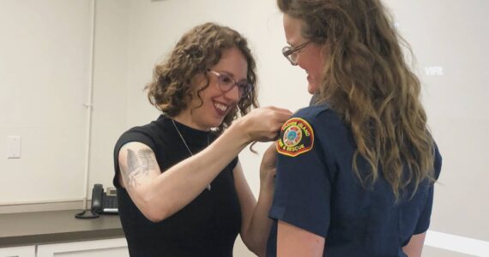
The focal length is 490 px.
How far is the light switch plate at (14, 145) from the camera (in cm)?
281.4
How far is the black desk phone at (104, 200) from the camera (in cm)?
287.1
